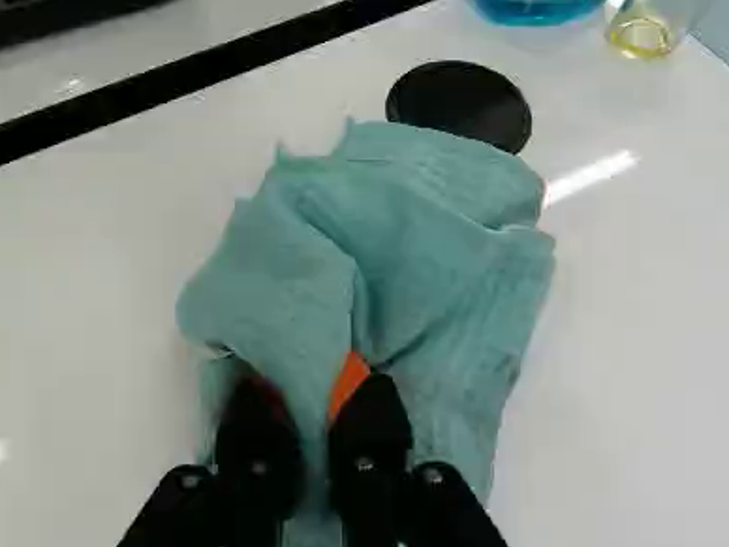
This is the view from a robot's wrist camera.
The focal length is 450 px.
Q1. Which has the lower depth value, the towel located at x=418, y=260 or the black round cap located at x=459, y=102?
A1. towel

Q2. I'm trying to tell which is farther from the camera, point x=632, y=391 or point x=342, y=365.
A2. point x=632, y=391

Q3. Can you tell if point x=314, y=187 is more than 400 millimetres away from the camera? Yes or no?
A3. No.

Q4. Estimate the distance between the camera and point x=682, y=59. I need it in mm.
A4. 335

Q5. Depth estimate for point x=637, y=365, please. I need it in mm.
A5. 236

Q6. From the camera, how far is point x=10, y=497? I need it in mm.
A6. 176

Q7. Find the depth of point x=111, y=256. I need it in mm.
A7. 230

Q8. How much distance lies between the towel located at x=418, y=260 and the black round cap located at x=459, y=102, point to point? I need it in mm.
A8. 176

